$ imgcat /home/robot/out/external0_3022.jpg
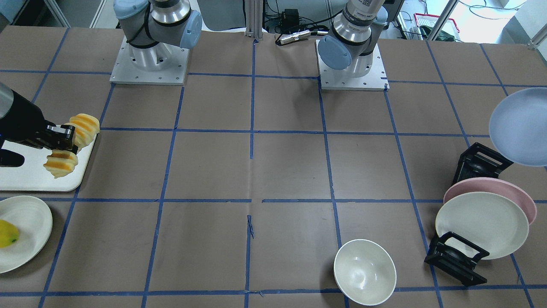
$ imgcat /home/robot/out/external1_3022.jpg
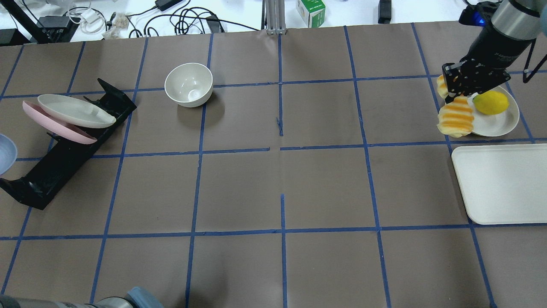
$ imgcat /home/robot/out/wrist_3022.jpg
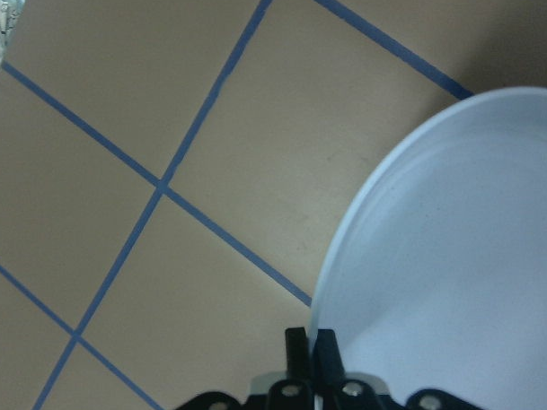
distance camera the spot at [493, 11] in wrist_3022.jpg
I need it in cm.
About 32.1 centimetres.
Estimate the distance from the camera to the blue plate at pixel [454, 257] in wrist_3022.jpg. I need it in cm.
About 20.7 centimetres.
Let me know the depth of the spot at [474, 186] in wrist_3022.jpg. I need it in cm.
About 19.7 centimetres.
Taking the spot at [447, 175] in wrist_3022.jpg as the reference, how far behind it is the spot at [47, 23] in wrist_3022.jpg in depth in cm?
About 24.9 centimetres.
